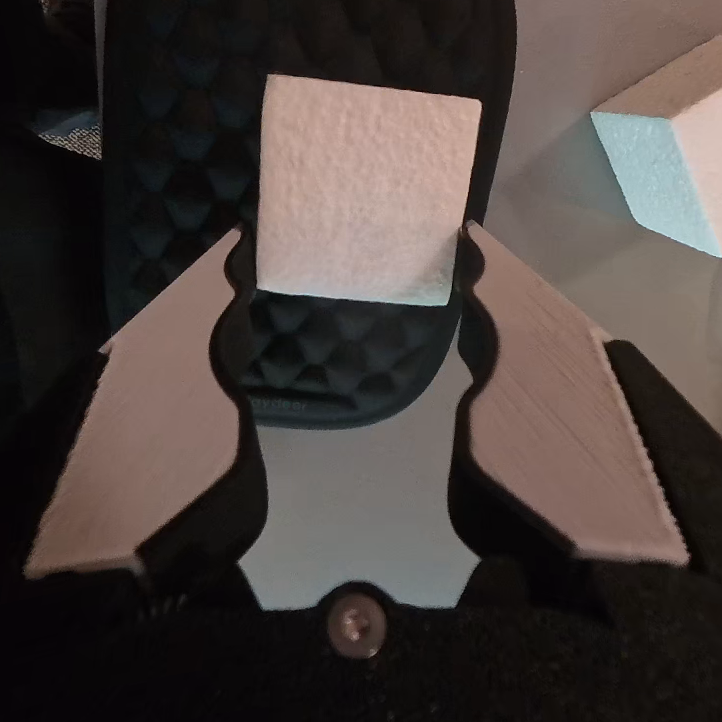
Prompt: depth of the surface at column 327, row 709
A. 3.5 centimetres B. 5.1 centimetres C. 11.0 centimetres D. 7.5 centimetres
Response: B

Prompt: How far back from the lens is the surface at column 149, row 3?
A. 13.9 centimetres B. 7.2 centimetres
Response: A

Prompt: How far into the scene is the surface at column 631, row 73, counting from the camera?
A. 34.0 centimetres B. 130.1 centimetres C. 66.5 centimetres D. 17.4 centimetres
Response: D

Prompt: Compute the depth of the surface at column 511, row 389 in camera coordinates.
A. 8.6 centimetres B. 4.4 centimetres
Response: A

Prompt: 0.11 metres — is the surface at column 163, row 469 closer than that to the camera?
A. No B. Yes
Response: B

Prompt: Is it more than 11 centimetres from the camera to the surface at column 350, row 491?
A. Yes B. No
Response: A

